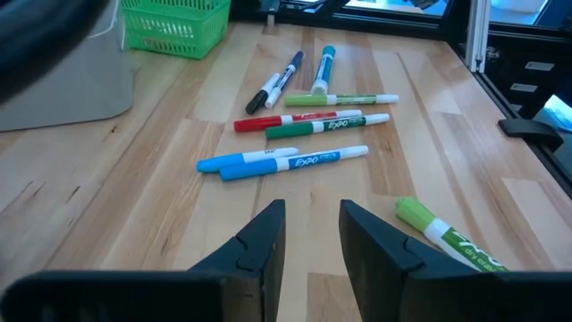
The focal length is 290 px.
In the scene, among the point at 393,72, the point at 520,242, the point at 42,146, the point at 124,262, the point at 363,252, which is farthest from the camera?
the point at 393,72

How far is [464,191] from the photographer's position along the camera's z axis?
0.26 meters

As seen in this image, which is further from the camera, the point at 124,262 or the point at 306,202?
the point at 306,202

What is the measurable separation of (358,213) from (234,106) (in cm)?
25.3

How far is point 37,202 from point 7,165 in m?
0.06

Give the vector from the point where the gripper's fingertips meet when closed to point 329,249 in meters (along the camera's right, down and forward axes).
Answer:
(0.019, 0.042, 0.096)

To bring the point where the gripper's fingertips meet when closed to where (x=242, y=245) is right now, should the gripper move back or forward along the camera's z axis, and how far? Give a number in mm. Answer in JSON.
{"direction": "back", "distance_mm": 40}

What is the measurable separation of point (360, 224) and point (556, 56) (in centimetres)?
65.2

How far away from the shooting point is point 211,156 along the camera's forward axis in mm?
262

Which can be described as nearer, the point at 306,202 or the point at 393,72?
the point at 306,202

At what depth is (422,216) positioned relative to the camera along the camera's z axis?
0.21 metres

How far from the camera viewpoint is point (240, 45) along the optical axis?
1.427 ft

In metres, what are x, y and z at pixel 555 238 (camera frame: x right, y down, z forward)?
(0.211, 0.059, 0.227)

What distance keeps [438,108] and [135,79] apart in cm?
36.8

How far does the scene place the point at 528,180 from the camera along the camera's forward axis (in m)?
0.27

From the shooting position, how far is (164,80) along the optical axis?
1.145ft

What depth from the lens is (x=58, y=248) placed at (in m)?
0.19

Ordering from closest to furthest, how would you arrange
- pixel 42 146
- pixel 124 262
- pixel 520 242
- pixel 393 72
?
pixel 124 262 → pixel 520 242 → pixel 42 146 → pixel 393 72

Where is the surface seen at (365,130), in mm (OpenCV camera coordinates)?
(83, -36, 308)

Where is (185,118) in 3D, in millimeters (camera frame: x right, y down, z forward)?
(-106, -47, 298)

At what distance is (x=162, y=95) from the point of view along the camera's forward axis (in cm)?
32.5

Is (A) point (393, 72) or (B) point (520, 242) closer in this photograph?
(B) point (520, 242)

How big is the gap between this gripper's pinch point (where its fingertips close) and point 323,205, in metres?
0.13

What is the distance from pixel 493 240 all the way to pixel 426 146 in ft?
0.36

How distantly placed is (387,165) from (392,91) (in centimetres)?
14.2

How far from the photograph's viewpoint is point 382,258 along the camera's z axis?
0.07m

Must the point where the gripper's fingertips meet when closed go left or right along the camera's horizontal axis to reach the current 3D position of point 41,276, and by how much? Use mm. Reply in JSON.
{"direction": "left", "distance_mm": 40}
